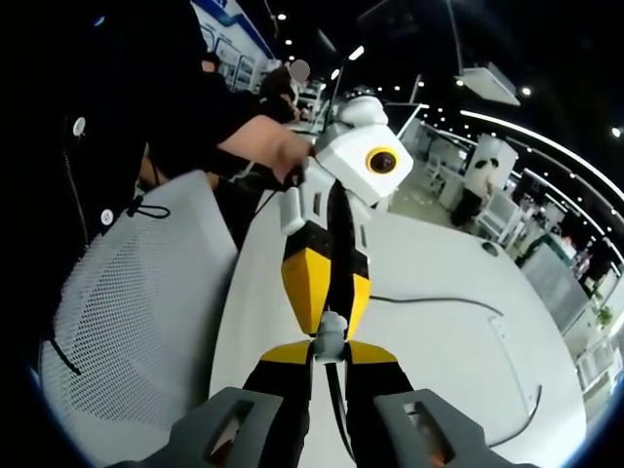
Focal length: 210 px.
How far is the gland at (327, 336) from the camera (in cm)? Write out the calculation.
Actual size: about 1.6 cm
Opposite edges: (315, 335), (344, 338)
Apparent size = sqrt((344 - 315)^2 + (338 - 335)^2) = 29 px
Distance from the camera = focal length * actual size / apparent size = 210 * 1.6 / 29 = 11.6 cm
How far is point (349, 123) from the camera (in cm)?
14.9
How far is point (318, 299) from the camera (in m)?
0.118
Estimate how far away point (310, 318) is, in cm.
11.3
